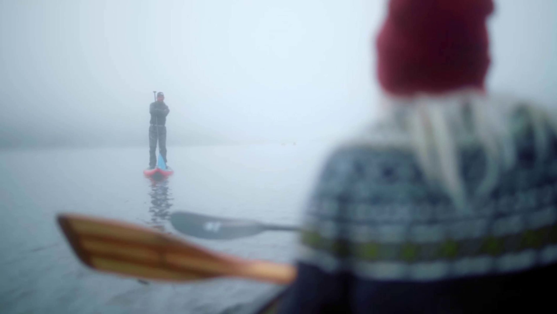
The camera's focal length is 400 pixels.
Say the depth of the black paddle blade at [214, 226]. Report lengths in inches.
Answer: 86.4in.
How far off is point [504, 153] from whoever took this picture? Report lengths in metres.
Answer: 1.057m.
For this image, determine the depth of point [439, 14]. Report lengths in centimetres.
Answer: 111.6cm.
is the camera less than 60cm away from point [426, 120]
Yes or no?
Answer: No.
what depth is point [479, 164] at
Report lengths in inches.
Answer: 41.7in.
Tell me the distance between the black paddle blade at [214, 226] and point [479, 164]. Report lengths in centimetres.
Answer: 149.1cm.
